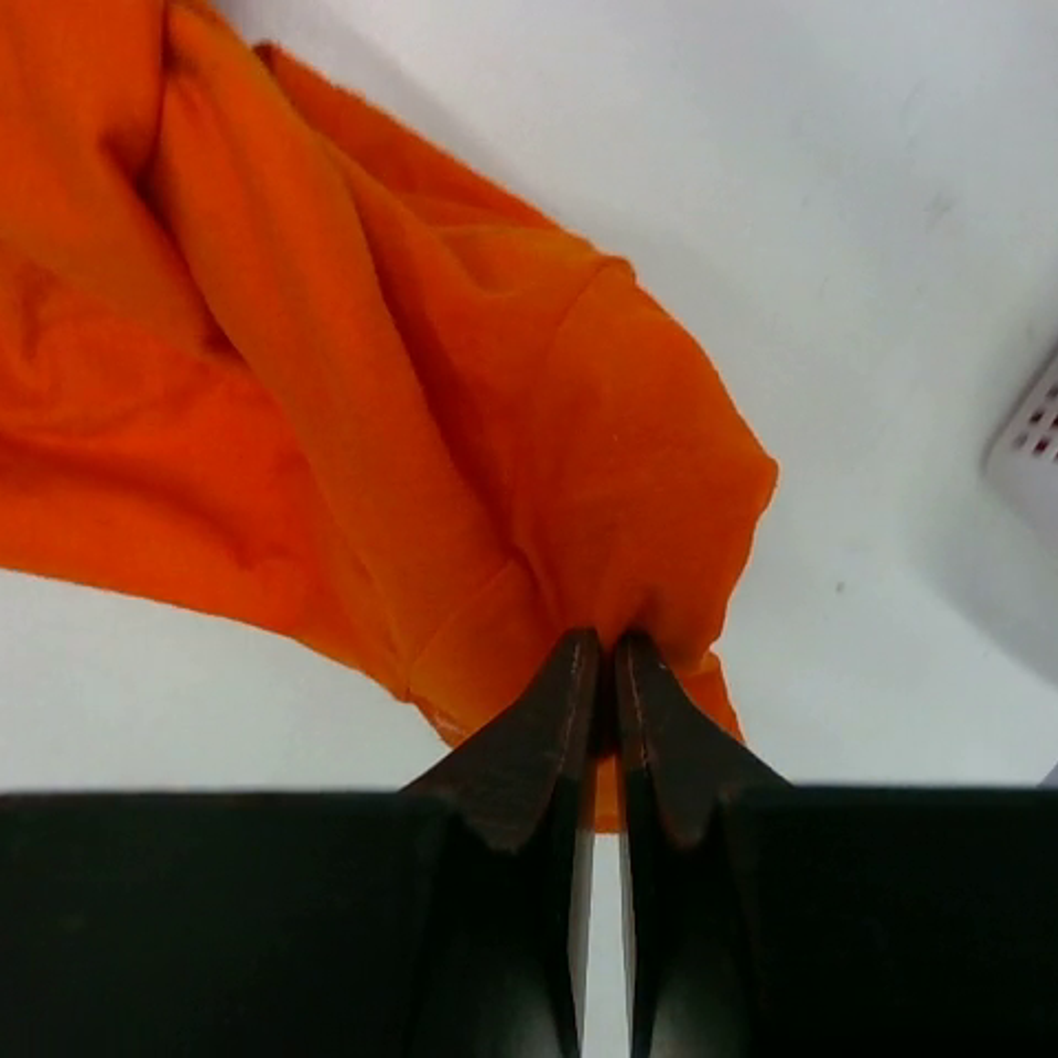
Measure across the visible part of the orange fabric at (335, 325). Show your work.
Physical span: about 14.6 cm
Endpoints: (227, 617), (408, 131)
Apparent span = sqrt((408 - 227)^2 + (617 - 131)^2) = 519 px
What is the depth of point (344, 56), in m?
0.227
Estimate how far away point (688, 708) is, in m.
0.102
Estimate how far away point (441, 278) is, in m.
0.210
